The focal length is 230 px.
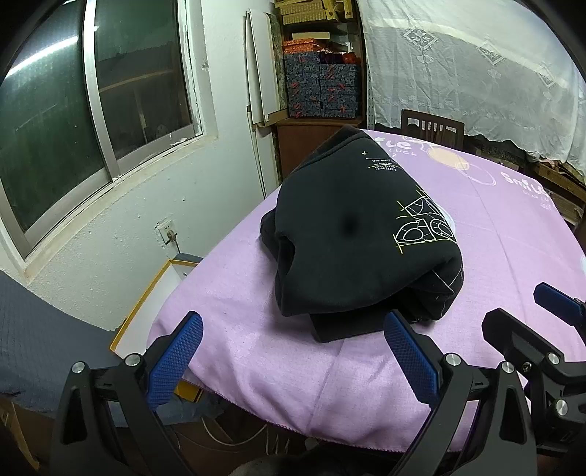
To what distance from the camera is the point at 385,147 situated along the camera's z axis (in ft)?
2.108

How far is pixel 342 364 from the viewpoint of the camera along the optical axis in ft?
0.554

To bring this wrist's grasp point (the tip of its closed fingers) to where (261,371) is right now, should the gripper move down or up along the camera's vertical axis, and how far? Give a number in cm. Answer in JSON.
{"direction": "down", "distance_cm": 6.7}

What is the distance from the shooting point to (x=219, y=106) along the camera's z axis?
3.364 feet

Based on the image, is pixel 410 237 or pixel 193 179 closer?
pixel 410 237

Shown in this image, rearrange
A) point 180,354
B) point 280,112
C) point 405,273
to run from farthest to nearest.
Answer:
point 280,112
point 405,273
point 180,354

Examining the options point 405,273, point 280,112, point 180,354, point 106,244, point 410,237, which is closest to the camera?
point 180,354

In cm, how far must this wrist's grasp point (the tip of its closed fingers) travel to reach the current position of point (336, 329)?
7.1

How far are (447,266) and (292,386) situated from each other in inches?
5.88

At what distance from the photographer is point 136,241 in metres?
0.804

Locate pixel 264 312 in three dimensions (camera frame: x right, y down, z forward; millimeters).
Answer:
(-28, 61, 213)

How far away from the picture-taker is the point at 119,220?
27.89 inches

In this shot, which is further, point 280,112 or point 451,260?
point 280,112

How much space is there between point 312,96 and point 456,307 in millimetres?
1590

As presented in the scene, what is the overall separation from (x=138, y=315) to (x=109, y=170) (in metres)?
0.637

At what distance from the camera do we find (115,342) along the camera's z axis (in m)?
0.417

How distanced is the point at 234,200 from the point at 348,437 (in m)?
1.385

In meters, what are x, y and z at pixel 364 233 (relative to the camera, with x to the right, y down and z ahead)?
(0.054, -0.012, 0.170)

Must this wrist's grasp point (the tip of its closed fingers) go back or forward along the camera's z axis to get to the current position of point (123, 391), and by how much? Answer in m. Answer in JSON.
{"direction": "back", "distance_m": 0.085}

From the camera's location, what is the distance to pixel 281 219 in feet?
0.649

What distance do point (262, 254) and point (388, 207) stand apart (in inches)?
6.38

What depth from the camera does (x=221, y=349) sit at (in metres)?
0.183

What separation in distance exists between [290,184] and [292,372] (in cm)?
18.5

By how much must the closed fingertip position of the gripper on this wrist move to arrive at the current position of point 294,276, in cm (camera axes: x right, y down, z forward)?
(0.0, -1.8, 1.2)

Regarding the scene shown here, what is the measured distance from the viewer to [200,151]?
1.029m

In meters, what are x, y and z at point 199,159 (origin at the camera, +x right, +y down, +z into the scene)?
(-0.490, -0.465, 1.037)

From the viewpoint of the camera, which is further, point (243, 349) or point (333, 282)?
point (243, 349)
